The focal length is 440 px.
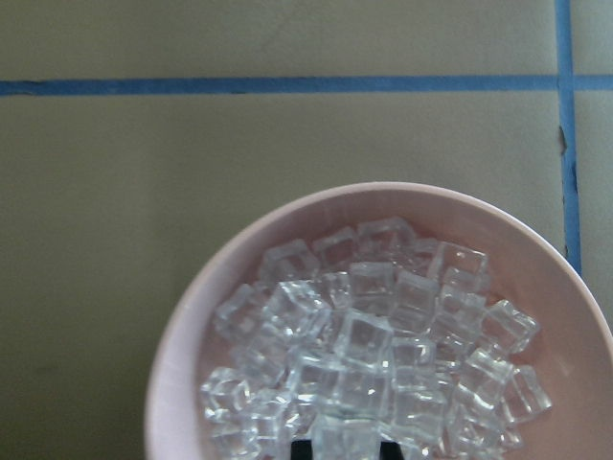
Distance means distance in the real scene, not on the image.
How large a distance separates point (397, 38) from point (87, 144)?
20.7cm

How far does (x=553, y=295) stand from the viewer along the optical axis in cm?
20.5

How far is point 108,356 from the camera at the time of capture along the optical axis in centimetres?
27.3

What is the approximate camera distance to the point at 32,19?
10.80 inches

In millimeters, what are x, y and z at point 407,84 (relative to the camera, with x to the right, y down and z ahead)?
(65, -93, 286)

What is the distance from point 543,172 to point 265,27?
20.3 centimetres

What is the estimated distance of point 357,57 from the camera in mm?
285

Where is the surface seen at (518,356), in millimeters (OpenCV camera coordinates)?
(111, 67, 232)

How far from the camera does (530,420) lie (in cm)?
23.0

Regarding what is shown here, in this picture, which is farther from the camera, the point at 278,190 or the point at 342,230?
the point at 278,190

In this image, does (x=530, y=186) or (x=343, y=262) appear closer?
(x=343, y=262)

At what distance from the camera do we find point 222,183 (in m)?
0.279

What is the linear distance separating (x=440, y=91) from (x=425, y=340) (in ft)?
0.526

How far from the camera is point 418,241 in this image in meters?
0.233

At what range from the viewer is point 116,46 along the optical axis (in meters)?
0.277

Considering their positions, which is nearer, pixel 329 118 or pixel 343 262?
pixel 343 262

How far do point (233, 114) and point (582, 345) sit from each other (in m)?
0.228

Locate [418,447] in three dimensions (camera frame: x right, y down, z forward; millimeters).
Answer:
(56, 111, 225)

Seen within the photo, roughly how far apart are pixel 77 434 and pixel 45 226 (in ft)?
0.423

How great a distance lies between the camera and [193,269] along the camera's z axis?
277 mm

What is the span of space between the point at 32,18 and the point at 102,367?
8.70 inches
